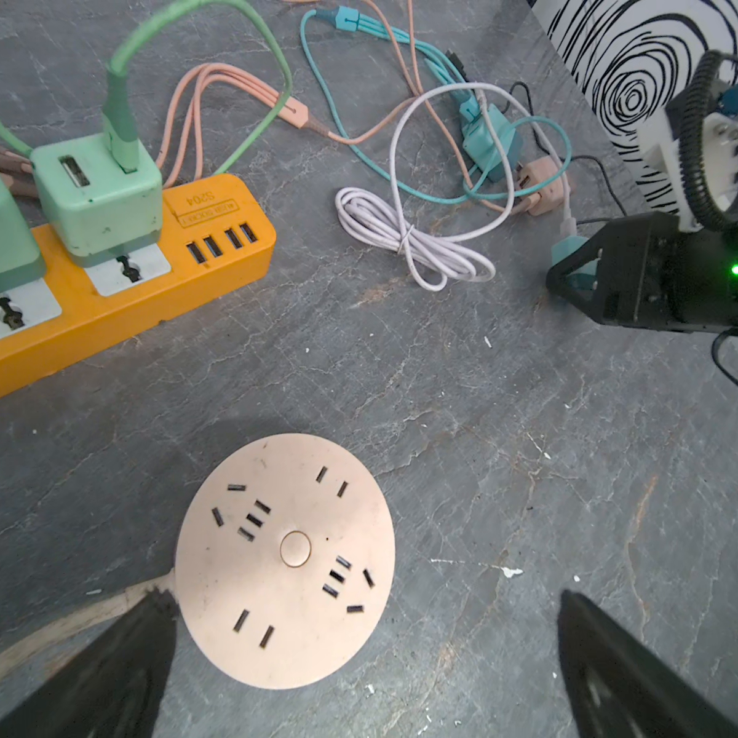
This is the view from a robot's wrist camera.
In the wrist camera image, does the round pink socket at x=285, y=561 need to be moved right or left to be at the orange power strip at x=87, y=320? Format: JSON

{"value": "left"}

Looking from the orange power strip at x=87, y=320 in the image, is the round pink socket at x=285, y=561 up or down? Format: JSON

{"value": "down"}

